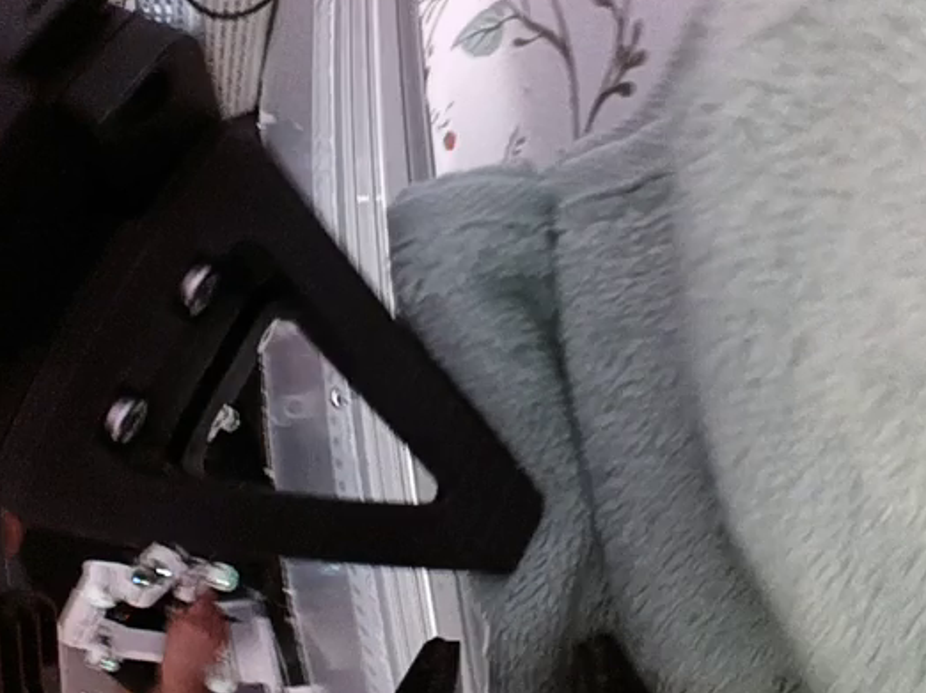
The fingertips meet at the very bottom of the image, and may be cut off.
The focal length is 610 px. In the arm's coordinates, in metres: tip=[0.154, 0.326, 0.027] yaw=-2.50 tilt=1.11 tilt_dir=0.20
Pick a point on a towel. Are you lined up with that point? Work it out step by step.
Towel: at (889, 520)
Spot straight below the gripper: (519, 661)
Gap right in the image ≈ 0.055 m
Gap up in the image ≈ 0.038 m
Image right, in the arm's axes = (cos(yaw), sin(yaw)) = (cos(-2.50), sin(-2.50)) = (-0.801, -0.598)
Image up, in the arm's axes = (-sin(yaw), cos(yaw)) = (0.598, -0.801)
Move = gap right × image right + gap up × image up = 0.055 × (-0.801, -0.598) + 0.038 × (0.598, -0.801) = (-0.021, -0.063) m
Target = tip + move = (0.154, 0.326) + (-0.021, -0.063) = (0.133, 0.263) m
Distance to move = √((-0.021)² + (-0.063)²) = 0.066 m
Lined up (within 0.02 m)? 0.066 ≥ 0.02, so no
